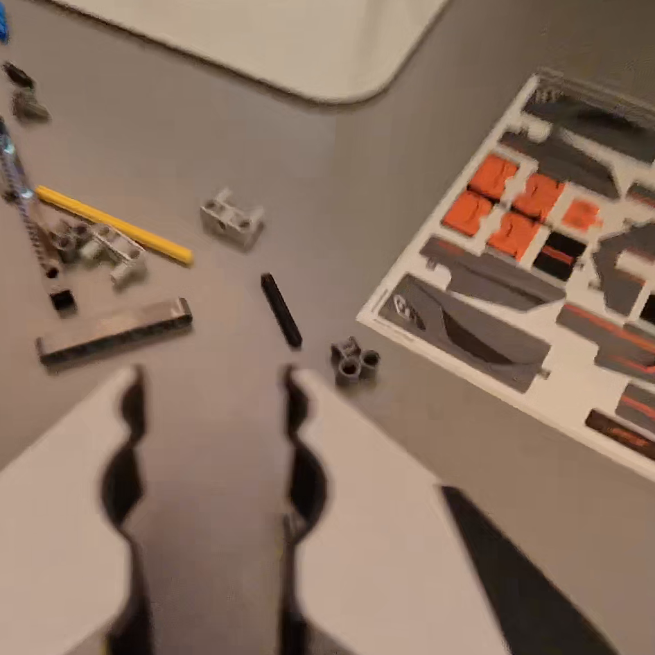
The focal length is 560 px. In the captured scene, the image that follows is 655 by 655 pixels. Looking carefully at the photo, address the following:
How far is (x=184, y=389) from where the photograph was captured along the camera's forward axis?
18.5 cm

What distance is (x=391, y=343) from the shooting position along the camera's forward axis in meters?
0.208

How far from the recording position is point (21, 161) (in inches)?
9.05

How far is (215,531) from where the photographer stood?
0.160 m

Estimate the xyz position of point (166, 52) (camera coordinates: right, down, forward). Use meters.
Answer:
(-0.080, -0.126, 0.278)

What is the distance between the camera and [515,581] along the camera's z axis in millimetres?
78

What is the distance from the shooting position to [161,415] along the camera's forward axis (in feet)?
0.583

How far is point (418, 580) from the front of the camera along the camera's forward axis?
0.248 feet

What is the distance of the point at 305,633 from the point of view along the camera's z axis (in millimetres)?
66

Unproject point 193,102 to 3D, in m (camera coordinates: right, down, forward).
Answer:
(-0.064, -0.097, 0.262)

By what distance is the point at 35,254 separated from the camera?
205mm

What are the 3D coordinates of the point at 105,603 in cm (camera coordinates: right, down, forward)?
(-2.9, 3.6, 6.3)
